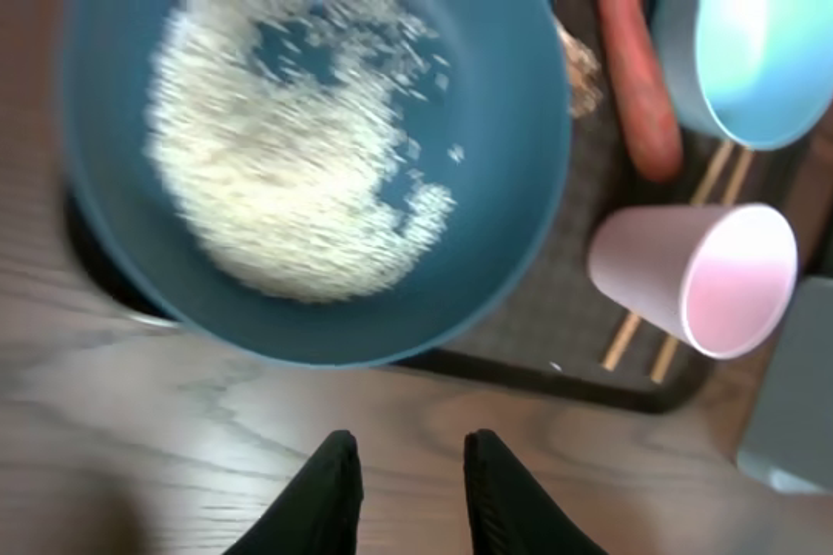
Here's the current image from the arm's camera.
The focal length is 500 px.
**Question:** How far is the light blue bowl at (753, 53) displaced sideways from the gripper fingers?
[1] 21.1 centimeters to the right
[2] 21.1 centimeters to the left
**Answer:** 1

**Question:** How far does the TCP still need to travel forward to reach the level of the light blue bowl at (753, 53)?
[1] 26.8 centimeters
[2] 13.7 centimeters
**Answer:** 1

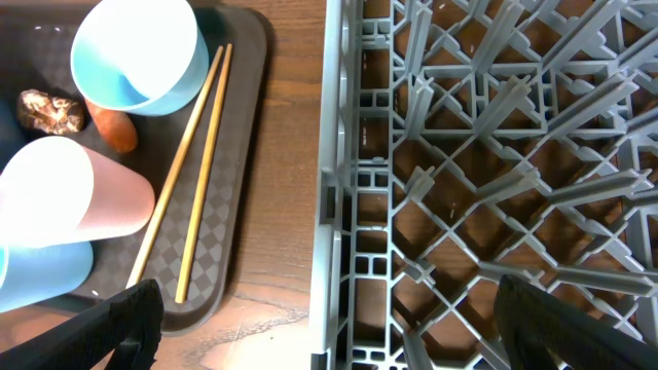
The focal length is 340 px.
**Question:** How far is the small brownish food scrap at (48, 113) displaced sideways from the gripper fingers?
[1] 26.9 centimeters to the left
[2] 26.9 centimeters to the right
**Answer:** 1

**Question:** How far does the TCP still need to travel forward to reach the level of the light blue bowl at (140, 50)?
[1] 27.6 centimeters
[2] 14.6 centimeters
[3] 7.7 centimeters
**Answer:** 1

